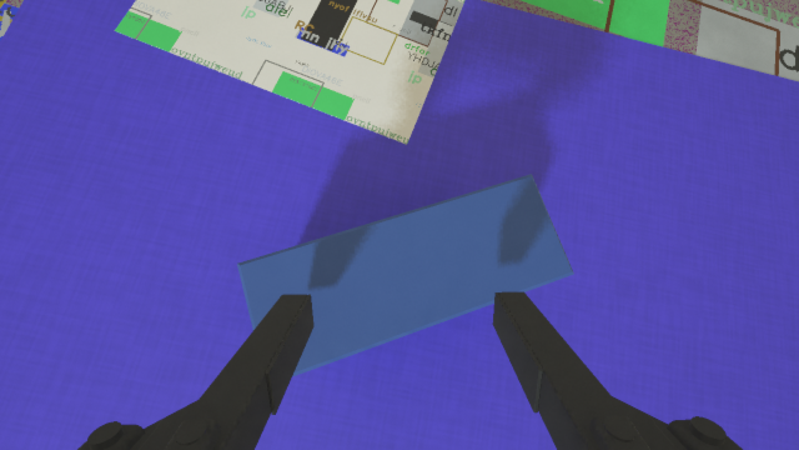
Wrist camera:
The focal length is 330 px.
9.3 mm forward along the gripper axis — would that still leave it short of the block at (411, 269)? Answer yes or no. yes
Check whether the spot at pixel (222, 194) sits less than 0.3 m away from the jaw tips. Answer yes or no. yes
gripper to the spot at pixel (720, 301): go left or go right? right
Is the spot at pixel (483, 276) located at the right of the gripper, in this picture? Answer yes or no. yes
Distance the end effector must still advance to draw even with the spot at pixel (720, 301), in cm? 9.9 cm
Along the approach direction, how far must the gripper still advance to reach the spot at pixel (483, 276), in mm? 24 mm
